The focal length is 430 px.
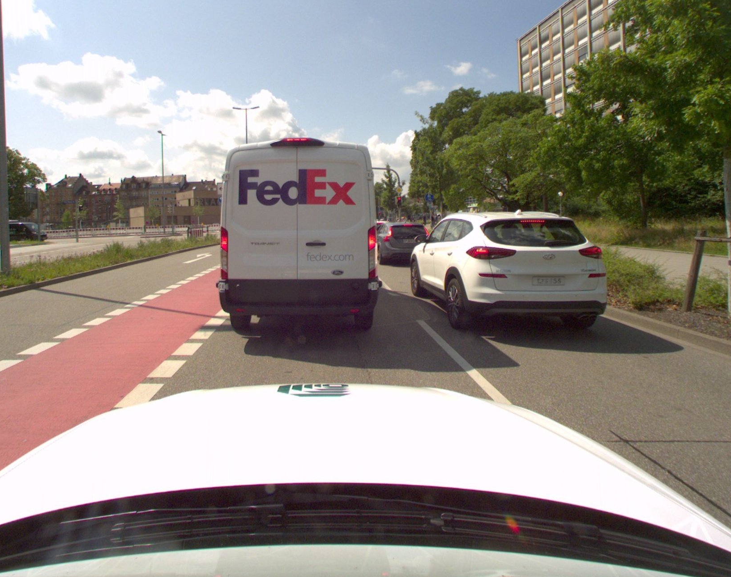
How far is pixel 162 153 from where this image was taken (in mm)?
48283

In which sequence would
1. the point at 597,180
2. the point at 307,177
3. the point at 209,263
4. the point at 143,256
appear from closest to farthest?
the point at 307,177 → the point at 209,263 → the point at 143,256 → the point at 597,180

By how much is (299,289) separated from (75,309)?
15.4 feet

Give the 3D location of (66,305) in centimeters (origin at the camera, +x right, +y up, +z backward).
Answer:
(-550, -35, -742)

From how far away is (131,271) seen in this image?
1269cm

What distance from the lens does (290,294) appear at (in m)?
5.23

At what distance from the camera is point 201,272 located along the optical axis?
490 inches

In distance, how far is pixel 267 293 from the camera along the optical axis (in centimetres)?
524

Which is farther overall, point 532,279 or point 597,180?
point 597,180

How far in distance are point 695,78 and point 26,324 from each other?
10.1m

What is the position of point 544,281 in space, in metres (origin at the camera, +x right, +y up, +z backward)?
(2.14, 0.13, -5.78)

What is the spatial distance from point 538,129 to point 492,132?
309cm

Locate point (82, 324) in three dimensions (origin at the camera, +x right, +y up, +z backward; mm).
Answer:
(-4241, -558, -6100)

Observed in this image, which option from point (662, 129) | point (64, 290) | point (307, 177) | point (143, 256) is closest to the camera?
point (307, 177)

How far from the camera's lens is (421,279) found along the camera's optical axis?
8.70 metres

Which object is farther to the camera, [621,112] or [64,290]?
[621,112]

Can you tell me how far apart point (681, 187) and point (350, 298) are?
30291mm

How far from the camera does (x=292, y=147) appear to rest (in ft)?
16.8

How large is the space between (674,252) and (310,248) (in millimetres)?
13624

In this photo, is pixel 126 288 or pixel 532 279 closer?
pixel 532 279

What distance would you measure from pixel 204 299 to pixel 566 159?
1601 cm

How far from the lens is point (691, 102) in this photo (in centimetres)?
560

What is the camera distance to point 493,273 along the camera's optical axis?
574cm
